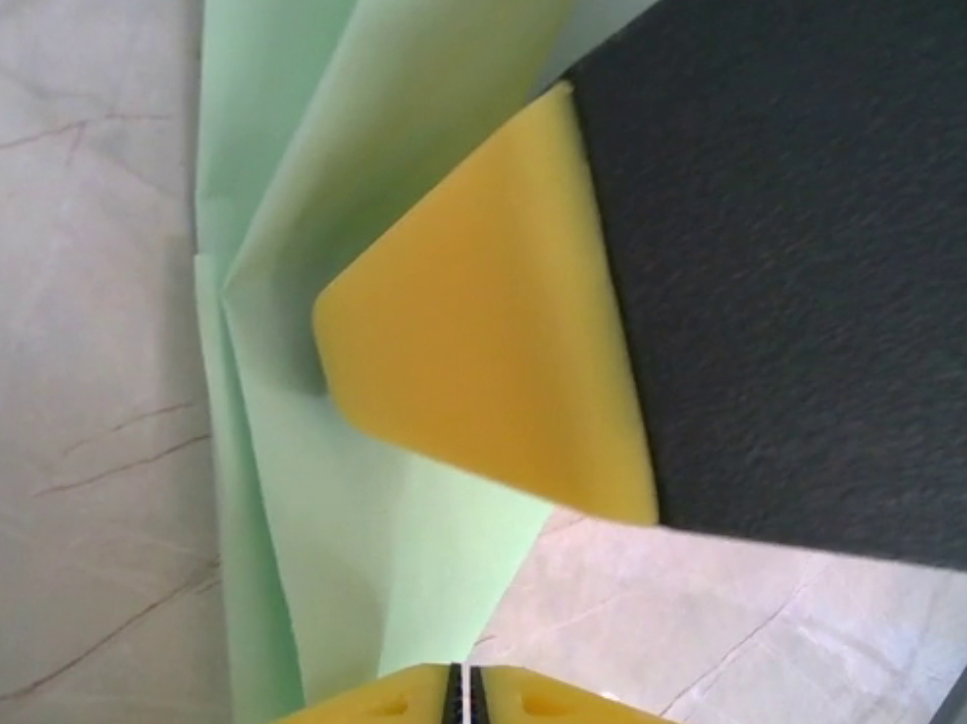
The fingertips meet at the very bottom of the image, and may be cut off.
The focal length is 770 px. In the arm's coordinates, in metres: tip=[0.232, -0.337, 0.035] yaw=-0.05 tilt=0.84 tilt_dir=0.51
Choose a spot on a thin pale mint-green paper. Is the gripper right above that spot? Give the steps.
Thin pale mint-green paper: pixel (363, 57)
Where the gripper would land: (379, 665)
Offset right in the picture ~ -0.008 m
Offset up in the picture ~ 0.078 m
Picture right, in the arm's axes = (cos(yaw), sin(yaw)) = (cos(-0.05), sin(-0.05)) = (0.999, -0.050)
Picture up, in the arm's axes = (-sin(yaw), cos(yaw)) = (0.050, 0.999)
Move = offset right * picture right + offset up * picture up = -0.008 * (0.999, -0.050) + 0.078 * (0.050, 0.999) = (-0.004, 0.078) m
Target = tip + move = (0.232, -0.337) + (-0.004, 0.078) = (0.228, -0.259) m
Distance to move = sqrt((-0.004)**2 + 0.078**2) = 0.078 m
Lined up (within 0.02 m)? 0.078 >= 0.02, so no
